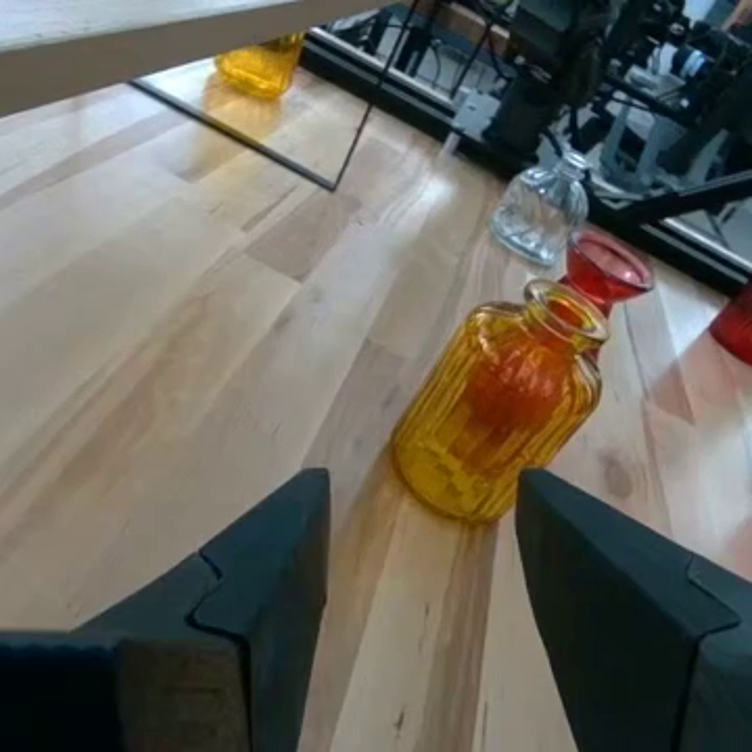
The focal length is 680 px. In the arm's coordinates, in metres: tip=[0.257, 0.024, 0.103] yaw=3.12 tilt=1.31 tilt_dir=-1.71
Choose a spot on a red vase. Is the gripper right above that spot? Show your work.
Red vase: pixel (600, 266)
Going straight down, the gripper lands: below the picture
Gap right in the picture ≈ 0.099 m
Gap up in the picture ≈ 0.181 m
Picture right, in the arm's axes = (cos(yaw), sin(yaw)) = (cos(3.12), sin(3.12)) = (-1.000, 0.022)
Picture up, in the arm's axes = (-sin(yaw), cos(yaw)) = (-0.022, -1.000)
Move = gap right × picture right + gap up × picture up = 0.099 × (-1.000, 0.022) + 0.181 × (-0.022, -1.000) = (-0.103, -0.179) m
Target = tip + move = (0.257, 0.024) + (-0.103, -0.179) = (0.154, -0.155) m
Distance to move = √((-0.103)² + (-0.179)²) = 0.207 m
Lined up (within 0.02 m)? 0.207 ≥ 0.02, so no
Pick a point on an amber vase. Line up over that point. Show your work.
Amber vase: pixel (500, 408)
Going straight down, the gripper lands: below the picture
Gap right in the picture ≈ 0.063 m
Gap up in the picture ≈ 0.119 m
Picture right, in the arm's axes = (cos(yaw), sin(yaw)) = (cos(3.12), sin(3.12)) = (-1.000, 0.022)
Picture up, in the arm's axes = (-sin(yaw), cos(yaw)) = (-0.022, -1.000)
Move = gap right × picture right + gap up × picture up = 0.063 × (-1.000, 0.022) + 0.119 × (-0.022, -1.000) = (-0.066, -0.118) m
Target = tip + move = (0.257, 0.024) + (-0.066, -0.118) = (0.191, -0.094) m
Distance to move = √((-0.066)² + (-0.118)²) = 0.135 m
Lined up to begin with (within 0.02 m)? 0.135 ≥ 0.02, so no
